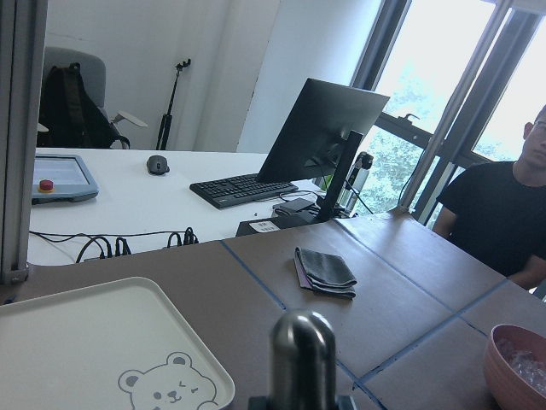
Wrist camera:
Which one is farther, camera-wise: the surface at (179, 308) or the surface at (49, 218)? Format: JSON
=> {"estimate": "surface at (49, 218)"}
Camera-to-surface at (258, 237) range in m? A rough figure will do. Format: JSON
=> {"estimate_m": 0.91}
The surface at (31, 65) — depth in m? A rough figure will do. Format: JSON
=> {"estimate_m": 0.44}
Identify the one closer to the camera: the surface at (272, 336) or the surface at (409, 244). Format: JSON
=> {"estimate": "surface at (272, 336)"}
